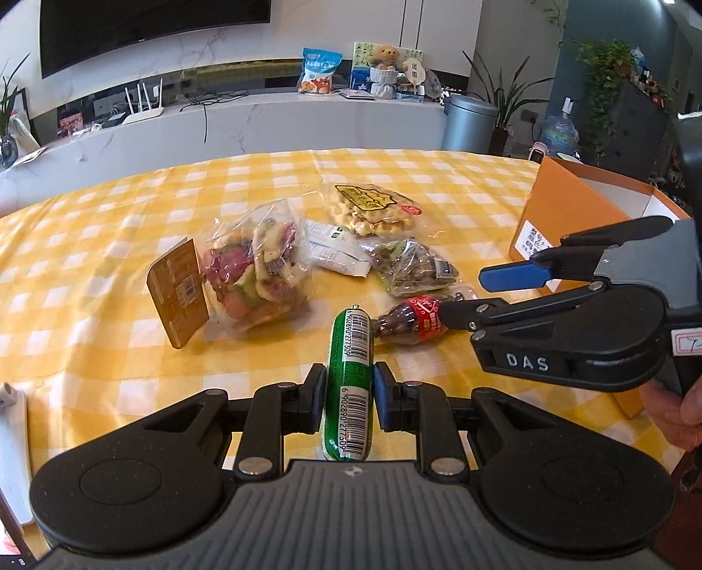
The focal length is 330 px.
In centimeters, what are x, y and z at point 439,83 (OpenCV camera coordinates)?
(47.7, -115.5, 149.2)

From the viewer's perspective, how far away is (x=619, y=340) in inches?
3.08

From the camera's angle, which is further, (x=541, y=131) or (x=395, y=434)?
(x=541, y=131)

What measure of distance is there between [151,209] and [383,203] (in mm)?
266

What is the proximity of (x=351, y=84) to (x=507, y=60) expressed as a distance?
1.04 metres

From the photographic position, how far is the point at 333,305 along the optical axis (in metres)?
0.24

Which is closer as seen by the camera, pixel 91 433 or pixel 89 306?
pixel 91 433

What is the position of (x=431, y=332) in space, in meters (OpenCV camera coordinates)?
(0.050, 0.025, 0.204)

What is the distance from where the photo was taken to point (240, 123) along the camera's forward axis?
1215 mm

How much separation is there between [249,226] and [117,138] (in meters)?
1.41

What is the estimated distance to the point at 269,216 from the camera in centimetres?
21.3

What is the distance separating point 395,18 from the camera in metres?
1.22

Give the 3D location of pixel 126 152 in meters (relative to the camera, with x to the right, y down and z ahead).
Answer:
(-0.990, -0.616, 1.086)

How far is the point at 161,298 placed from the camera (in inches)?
6.51

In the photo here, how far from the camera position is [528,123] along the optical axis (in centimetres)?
185.7

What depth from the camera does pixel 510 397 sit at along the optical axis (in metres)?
0.09

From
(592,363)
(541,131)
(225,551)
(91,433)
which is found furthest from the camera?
(541,131)

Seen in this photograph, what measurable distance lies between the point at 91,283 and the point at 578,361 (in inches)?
13.43

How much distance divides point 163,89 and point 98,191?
48.82 inches

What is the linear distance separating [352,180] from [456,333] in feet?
0.82

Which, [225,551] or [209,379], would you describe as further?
[209,379]

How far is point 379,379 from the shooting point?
124 mm

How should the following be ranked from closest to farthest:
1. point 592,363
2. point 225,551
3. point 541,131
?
point 225,551 → point 592,363 → point 541,131
